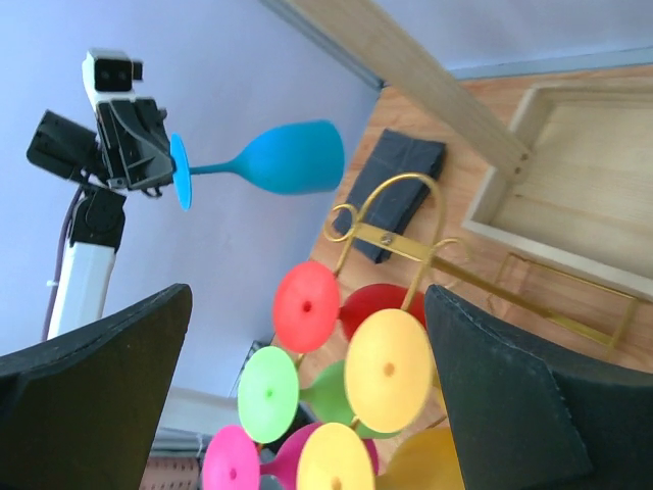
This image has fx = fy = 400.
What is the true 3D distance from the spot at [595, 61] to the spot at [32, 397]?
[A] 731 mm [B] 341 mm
[A]

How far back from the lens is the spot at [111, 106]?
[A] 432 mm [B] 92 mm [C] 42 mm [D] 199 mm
[A]

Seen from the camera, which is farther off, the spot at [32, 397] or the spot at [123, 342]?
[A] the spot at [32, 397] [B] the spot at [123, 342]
[B]

